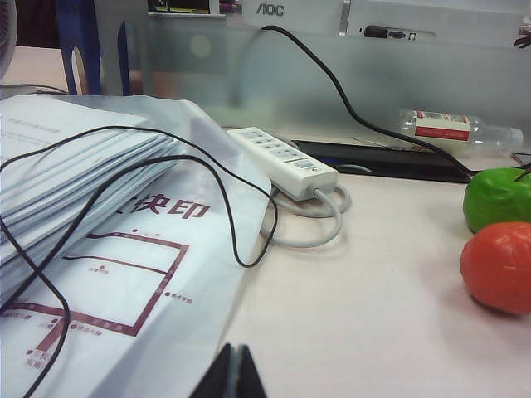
- lateral correction for the power strip at (282,160) (centimeters; positive means left): -1.8
- the apple at (499,196) left-right relation to gripper: right
- forward gap from fingertips along the approach axis to the apple at (499,196) (centimeters): 27.3
- jaw tips to the power strip at (282,160) forward along the gripper's pointing direction (centimeters): 36.6
